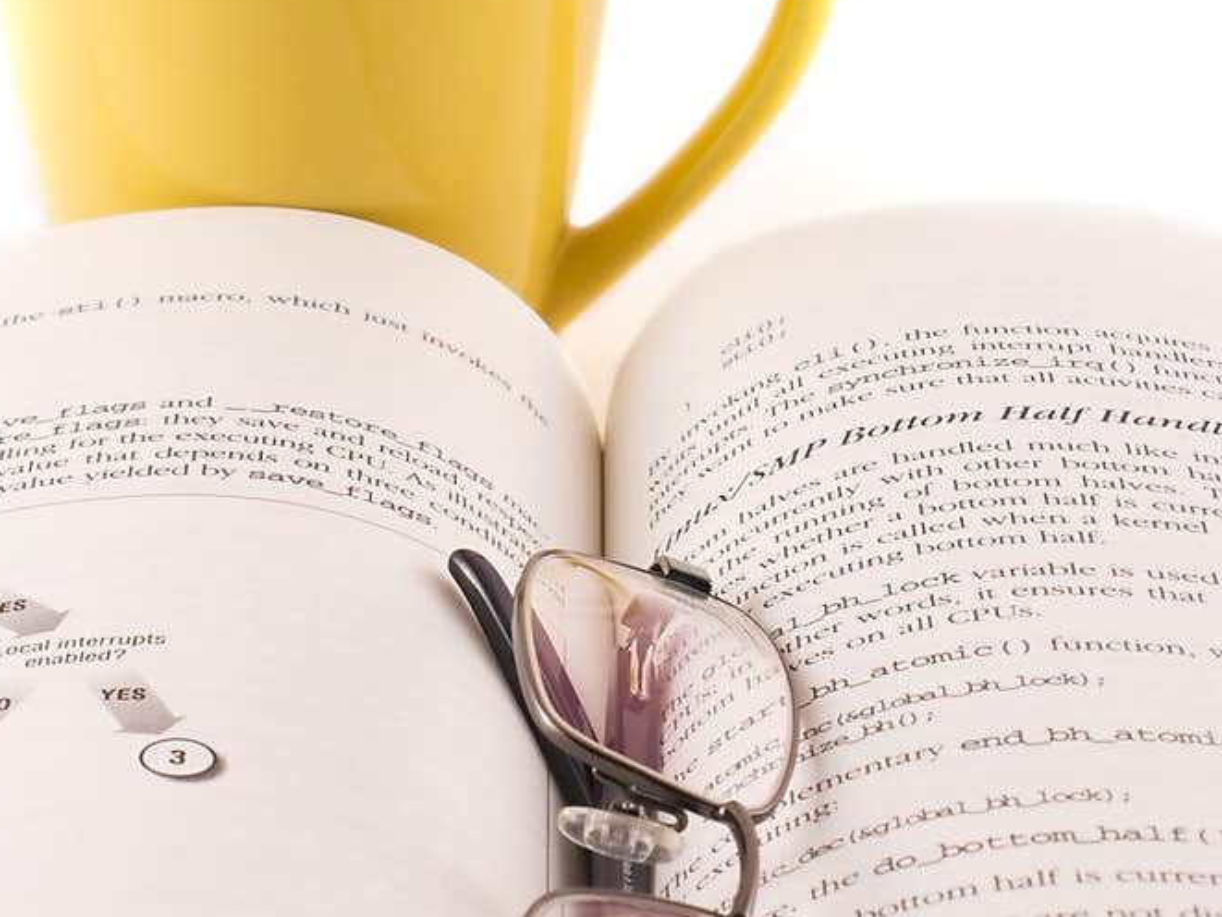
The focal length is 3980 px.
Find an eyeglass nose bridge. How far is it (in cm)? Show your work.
Location: (662, 838)
Edge pixels: (561, 812), (758, 856)
Size in the image = √((758 - 561)² + (856 - 812)²) = 202 px
True size ≈ 2.3 cm
Depth = focal length · true size / size in the image = 3980 · 2.3 / 202 = 45.3 cm
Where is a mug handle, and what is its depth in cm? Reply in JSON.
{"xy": [788, 17], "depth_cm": 57.4}
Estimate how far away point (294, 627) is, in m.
0.470
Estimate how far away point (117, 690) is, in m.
0.459
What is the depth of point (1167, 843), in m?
0.432
